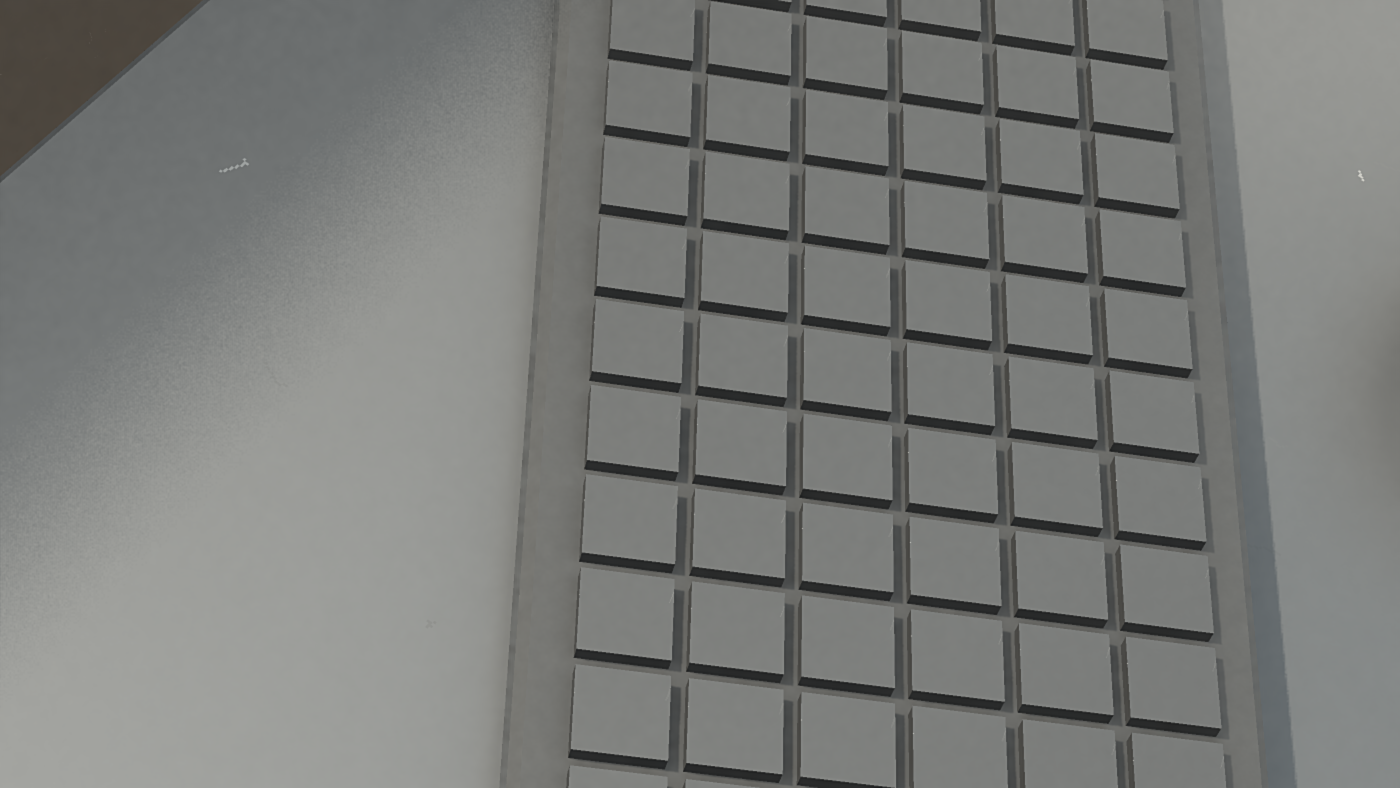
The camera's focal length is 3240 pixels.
Depth to pixel column 174, row 69, please. No need to be exact. approximately 611 millimetres
Estimate how far from the lens pixel column 670, row 668 is. No need to be exact. approximately 539 millimetres
Distance between pixel column 670, row 668 and pixel column 1186, row 305 please
No need to be exact. approximately 131 millimetres
what's the real distance pixel column 1235, row 494 to pixel column 222, row 623
No need to be exact. approximately 182 millimetres
